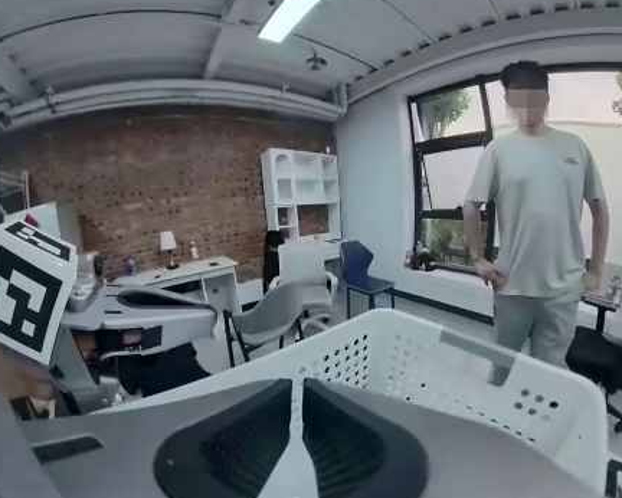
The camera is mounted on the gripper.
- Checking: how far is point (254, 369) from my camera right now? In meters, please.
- 0.17 m
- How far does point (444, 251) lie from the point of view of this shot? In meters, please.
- 2.51 m
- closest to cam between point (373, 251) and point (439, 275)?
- Point (439, 275)
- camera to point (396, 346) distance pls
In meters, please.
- 0.25 m
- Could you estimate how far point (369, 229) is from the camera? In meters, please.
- 2.99 m
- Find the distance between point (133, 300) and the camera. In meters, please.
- 0.16 m
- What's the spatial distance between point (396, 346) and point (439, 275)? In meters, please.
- 2.48 m
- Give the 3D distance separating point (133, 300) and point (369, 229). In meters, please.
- 3.00 m
